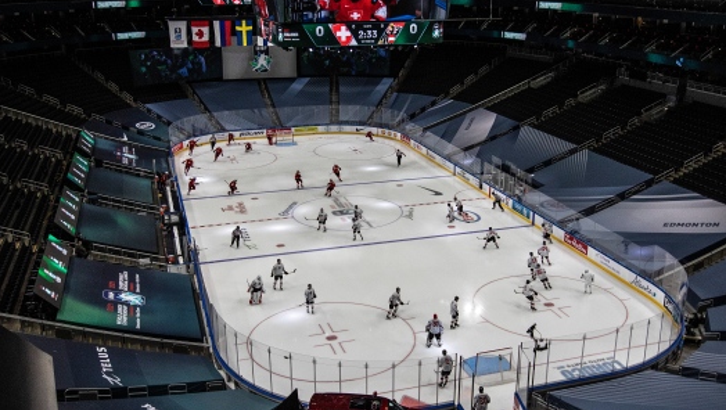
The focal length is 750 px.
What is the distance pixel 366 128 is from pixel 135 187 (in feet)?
63.1

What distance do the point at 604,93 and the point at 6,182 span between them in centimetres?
3169

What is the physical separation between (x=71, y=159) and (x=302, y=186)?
35.6ft

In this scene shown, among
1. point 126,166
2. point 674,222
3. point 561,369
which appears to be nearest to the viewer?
point 561,369

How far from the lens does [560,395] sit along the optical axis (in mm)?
17452

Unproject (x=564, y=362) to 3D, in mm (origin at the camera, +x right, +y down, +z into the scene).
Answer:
(5416, 4220, 19866)

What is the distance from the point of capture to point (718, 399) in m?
16.2

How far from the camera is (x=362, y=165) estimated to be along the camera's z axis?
1655 inches

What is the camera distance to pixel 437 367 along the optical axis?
18910 millimetres

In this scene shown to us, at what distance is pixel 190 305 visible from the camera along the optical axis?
75.3 ft

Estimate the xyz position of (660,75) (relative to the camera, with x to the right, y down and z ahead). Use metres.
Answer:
(16.85, -7.34, 41.37)

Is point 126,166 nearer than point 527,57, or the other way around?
point 126,166

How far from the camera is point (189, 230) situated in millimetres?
30593

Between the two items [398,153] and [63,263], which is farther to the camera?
[398,153]

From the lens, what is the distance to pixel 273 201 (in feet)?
116

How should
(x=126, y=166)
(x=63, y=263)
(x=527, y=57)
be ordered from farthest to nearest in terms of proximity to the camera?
(x=527, y=57) > (x=126, y=166) > (x=63, y=263)

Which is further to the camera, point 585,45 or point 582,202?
point 585,45

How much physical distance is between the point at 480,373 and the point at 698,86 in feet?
88.4

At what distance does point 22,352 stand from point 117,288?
18.7 m

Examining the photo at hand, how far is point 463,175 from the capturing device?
128 ft

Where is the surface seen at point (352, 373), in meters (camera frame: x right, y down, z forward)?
(-0.24, 4.14, 18.50)

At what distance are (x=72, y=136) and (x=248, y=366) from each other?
24836 mm

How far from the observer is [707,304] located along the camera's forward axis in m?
22.8
